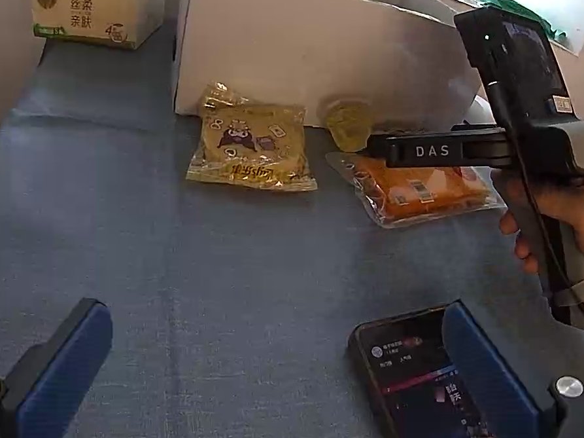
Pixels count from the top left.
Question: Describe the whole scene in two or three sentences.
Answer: A surface covered in blue-grey cloth has a yellow snack packet, a small yellow item and an orange packet lined up in front of a white box. A phone with its screen lit lies closer to the camera, and a black device marked DAS reaches in from the right. Part of a box with Chinese writing shows at the top left.

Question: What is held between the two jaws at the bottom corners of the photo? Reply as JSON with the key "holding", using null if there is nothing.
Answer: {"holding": null}

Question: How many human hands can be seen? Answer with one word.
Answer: One

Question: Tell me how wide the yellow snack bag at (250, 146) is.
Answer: 7.5 centimeters

